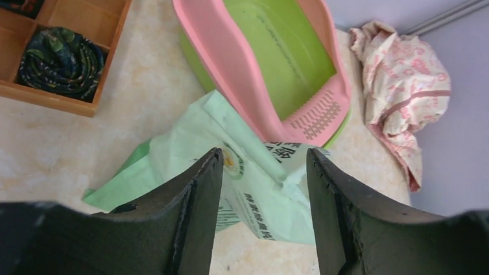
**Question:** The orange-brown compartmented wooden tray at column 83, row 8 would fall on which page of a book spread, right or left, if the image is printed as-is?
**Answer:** left

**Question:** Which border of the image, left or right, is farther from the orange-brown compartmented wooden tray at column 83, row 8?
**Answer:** right

